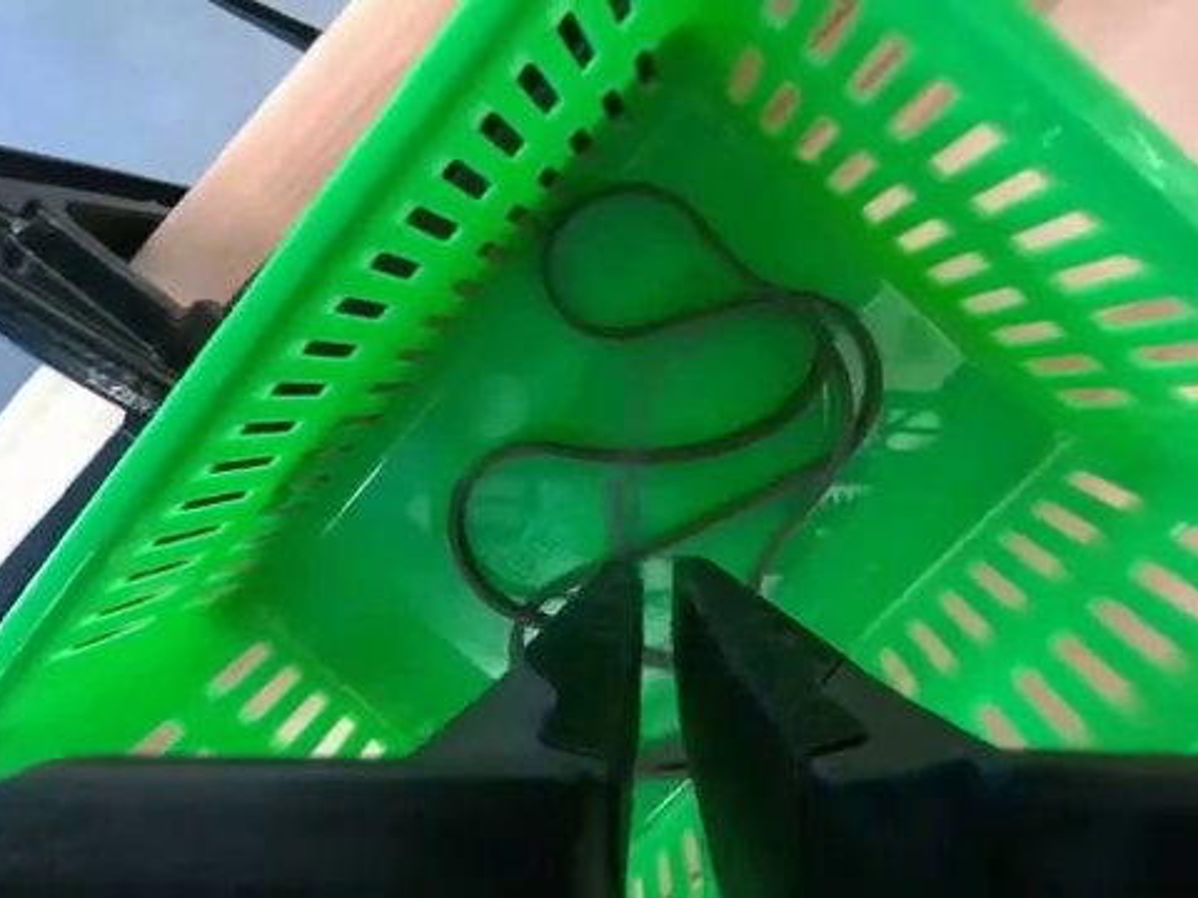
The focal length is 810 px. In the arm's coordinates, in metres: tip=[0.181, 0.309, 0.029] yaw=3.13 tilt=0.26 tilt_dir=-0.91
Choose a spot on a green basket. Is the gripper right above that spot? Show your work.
Green basket: pixel (1079, 557)
Going straight down, the gripper lands at: (680, 536)
Offset right in the image ≈ 0.059 m
Offset up in the image ≈ 0.003 m
Image right, in the arm's axes = (cos(yaw), sin(yaw)) = (cos(3.13), sin(3.13)) = (-1.000, 0.012)
Image up, in the arm's axes = (-sin(yaw), cos(yaw)) = (-0.012, -1.000)
Move = offset right × image right + offset up × image up = 0.059 × (-1.000, 0.012) + 0.003 × (-0.012, -1.000) = (-0.059, -0.002) m
Goal = tip + move = (0.181, 0.309) + (-0.059, -0.002) = (0.122, 0.307) m
Distance to move = √((-0.059)² + (-0.002)²) = 0.059 m
Lined up (within 0.02 m)? 0.059 ≥ 0.02, so no
